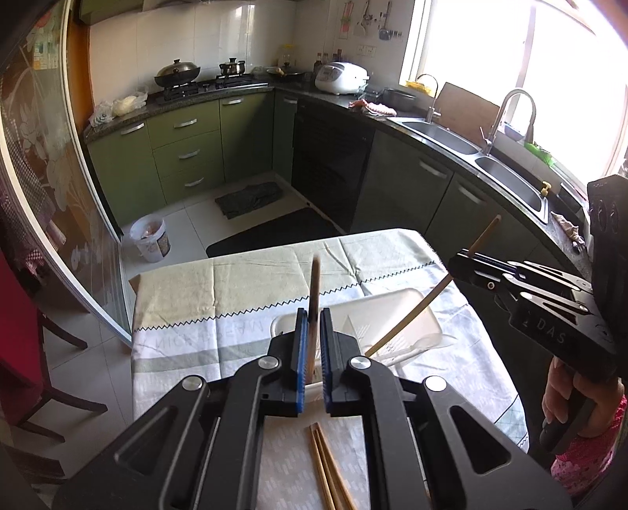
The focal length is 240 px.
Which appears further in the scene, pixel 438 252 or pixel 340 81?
pixel 340 81

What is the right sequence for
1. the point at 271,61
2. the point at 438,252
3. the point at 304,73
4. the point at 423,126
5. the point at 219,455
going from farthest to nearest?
1. the point at 271,61
2. the point at 304,73
3. the point at 423,126
4. the point at 438,252
5. the point at 219,455

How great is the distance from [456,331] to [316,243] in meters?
0.32

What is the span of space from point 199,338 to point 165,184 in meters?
1.46

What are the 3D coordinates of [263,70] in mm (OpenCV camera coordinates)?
(-400, -1527, 1509)

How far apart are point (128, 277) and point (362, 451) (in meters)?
1.50

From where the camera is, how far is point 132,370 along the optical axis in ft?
0.85

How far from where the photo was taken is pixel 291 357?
0.283 feet

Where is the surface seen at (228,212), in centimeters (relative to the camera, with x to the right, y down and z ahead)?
(-58.2, -30.9, 158.8)

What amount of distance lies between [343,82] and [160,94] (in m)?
1.30

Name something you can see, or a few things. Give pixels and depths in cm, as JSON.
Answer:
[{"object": "cloth-covered bench", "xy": [235, 283], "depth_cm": 39.3}, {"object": "white tray", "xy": [426, 327], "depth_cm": 19.8}]

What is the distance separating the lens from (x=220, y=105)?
1.22 meters

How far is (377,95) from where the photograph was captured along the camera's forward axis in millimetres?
1175

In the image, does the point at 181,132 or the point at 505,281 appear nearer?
the point at 505,281

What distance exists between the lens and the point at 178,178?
140.0 centimetres

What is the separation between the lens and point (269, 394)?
6.9cm

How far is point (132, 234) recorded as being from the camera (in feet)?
3.69

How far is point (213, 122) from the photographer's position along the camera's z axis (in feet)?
4.19
